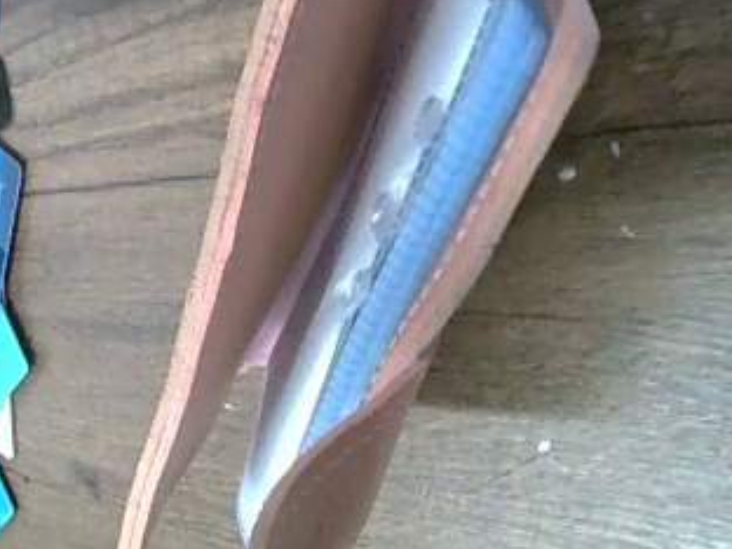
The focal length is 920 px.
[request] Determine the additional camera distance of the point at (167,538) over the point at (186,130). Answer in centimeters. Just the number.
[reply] 3.6
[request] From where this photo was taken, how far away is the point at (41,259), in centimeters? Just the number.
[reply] 27.2
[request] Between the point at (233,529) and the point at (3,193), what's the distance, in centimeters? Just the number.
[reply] 12.7
